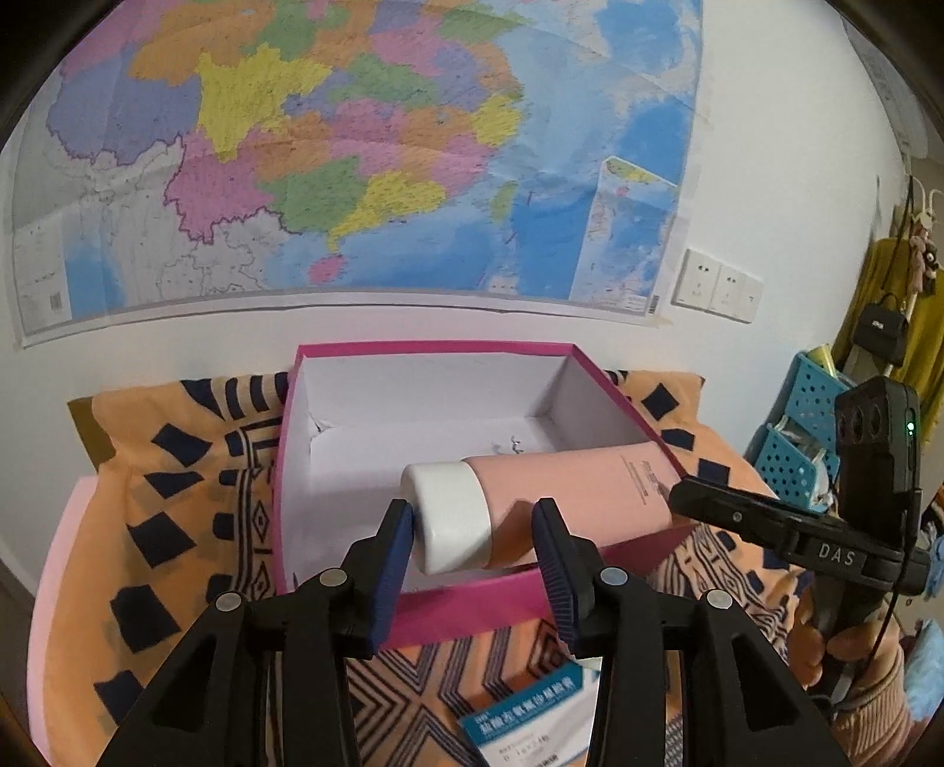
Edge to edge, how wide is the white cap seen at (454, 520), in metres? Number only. 0.024
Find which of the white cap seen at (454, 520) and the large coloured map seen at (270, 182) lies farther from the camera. large coloured map
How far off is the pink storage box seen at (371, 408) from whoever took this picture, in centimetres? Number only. 36.8
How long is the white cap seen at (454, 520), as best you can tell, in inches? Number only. 1.5
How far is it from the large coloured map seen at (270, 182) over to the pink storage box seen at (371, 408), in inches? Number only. 10.0
